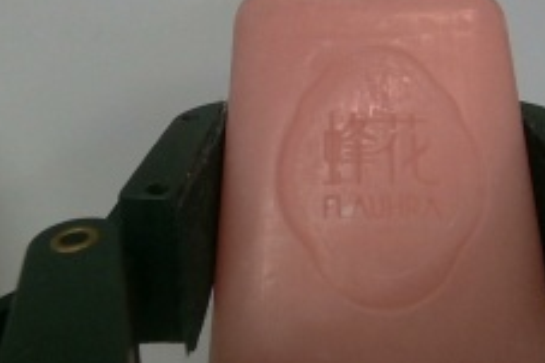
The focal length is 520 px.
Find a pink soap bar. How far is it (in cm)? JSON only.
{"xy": [380, 296], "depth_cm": 7.5}
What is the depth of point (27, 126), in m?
0.197
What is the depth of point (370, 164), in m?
0.081
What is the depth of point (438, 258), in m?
0.076
